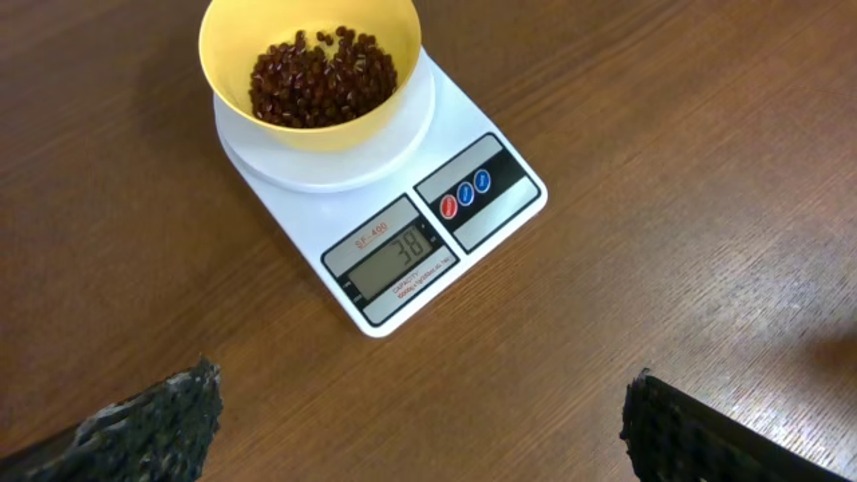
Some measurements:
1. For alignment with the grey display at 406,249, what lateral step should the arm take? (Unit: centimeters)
1.4 centimeters left
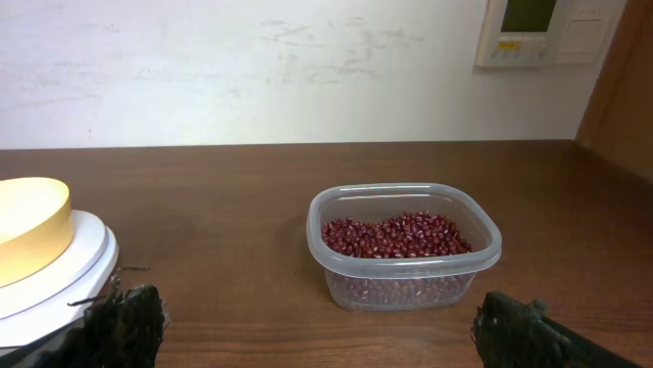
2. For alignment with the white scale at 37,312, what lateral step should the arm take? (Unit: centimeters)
23.1 centimeters left
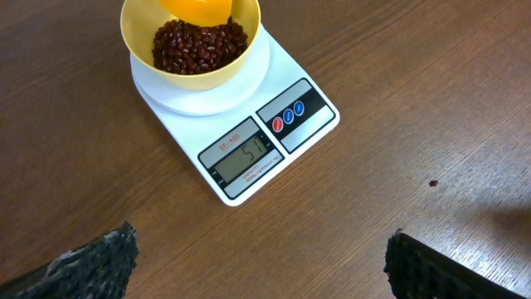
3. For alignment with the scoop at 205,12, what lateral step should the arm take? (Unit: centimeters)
5.2 centimeters left
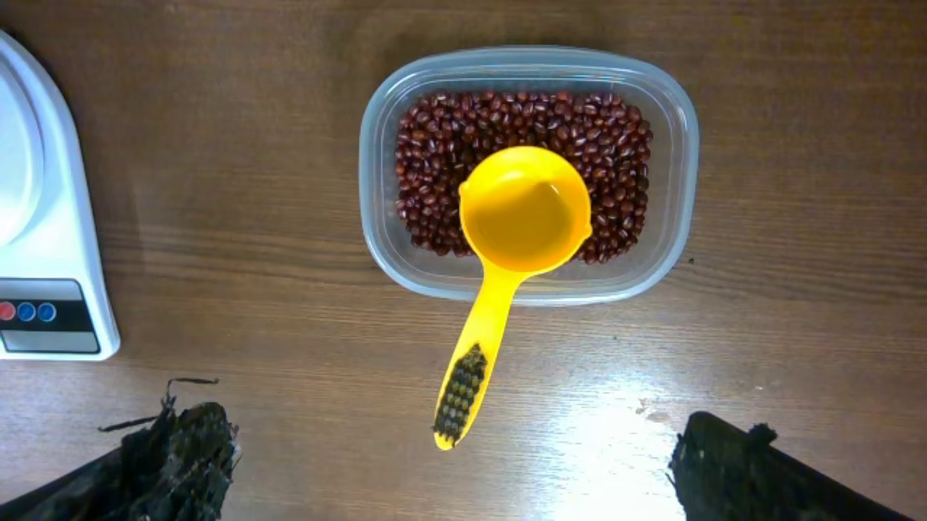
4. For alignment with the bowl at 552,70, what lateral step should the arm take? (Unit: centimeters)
4.2 centimeters right
